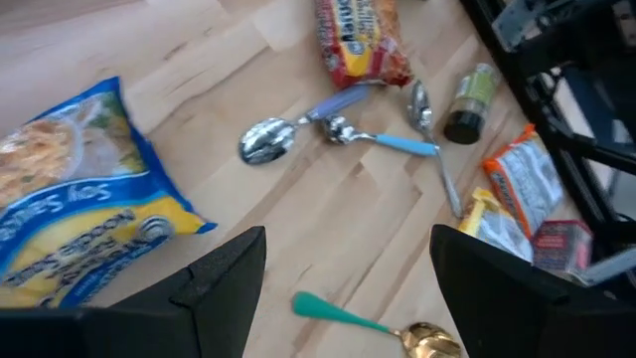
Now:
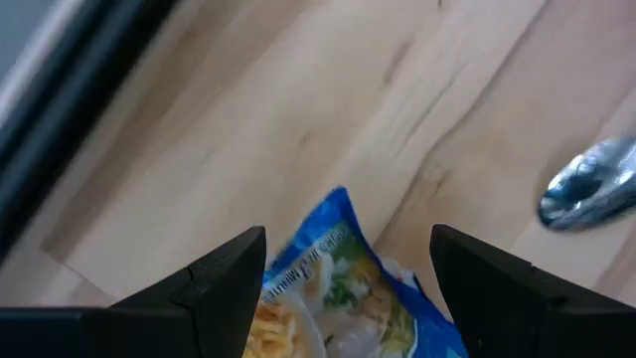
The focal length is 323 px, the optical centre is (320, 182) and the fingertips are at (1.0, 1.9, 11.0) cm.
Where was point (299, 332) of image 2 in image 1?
[67, 139]
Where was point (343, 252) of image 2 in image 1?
[109, 106]
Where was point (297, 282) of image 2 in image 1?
[74, 114]
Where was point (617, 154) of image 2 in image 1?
[279, 129]
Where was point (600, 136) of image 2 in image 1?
[279, 116]
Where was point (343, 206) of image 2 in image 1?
[114, 86]
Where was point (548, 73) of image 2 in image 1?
[256, 83]
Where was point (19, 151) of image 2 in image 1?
out of view
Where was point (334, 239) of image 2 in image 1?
[105, 96]
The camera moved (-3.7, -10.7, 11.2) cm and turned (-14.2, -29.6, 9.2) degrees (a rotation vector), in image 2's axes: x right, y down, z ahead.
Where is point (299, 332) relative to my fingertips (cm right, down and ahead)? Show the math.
Same point in image 1: (67, 139)
Lens distortion: small
With the camera's turn undone = (67, 139) rotated by (14.2, 29.6, -9.2) degrees = (258, 94)
Parallax in y = 94 - 332 = -238 px
Pixels from centre = 94 - 182 = -88 px
Depth = (focal length · move down - pixels from centre · move ahead) / parallax = (323 · (-10.7) - (-88) · 11.2) / (-238) = (-3456.1 - (-985.6)) / (-238) = -2470.5 / (-238) = 10.4 cm
Right of the camera = (x - centre x) · depth / focal length = (299 - 320) · 10.4 / 323 = -0.7 cm
Down from the camera = (y - centre y) · depth / focal length = (332 - 182) · 10.4 / 323 = 4.8 cm
From the fingertips = (right, down, depth) - fingertips = (-0.7, 4.8, 10.4) - (1.0, 1.9, 11.0) = (-1.7, 2.9, -0.6) cm
Between the fingers? no
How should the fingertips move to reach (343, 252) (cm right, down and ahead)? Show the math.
Same point in image 1: (109, 106)
Lens distortion: small
With the camera's turn undone = (109, 106) rotated by (14.2, 29.6, -9.2) degrees = (279, 56)
Parallax in y = 56 - 252 = -196 px
Pixels from centre = 56 - 182 = -126 px
Depth = (focal length · move down - pixels from centre · move ahead) / parallax = (323 · (-10.7) - (-126) · 11.2) / (-196) = (-3456.1 - (-1411.2)) / (-196) = -2044.9 / (-196) = 10.4 cm
Right of the camera = (x - centre x) · depth / focal length = (343 - 320) · 10.4 / 323 = 0.7 cm
Down from the camera = (y - centre y) · depth / focal length = (252 - 182) · 10.4 / 323 = 2.3 cm
From the fingertips = (right, down, depth) - fingertips = (0.7, 2.3, 10.4) - (1.0, 1.9, 11.0) = (-0.3, 0.4, -0.6) cm
Between the fingers? yes
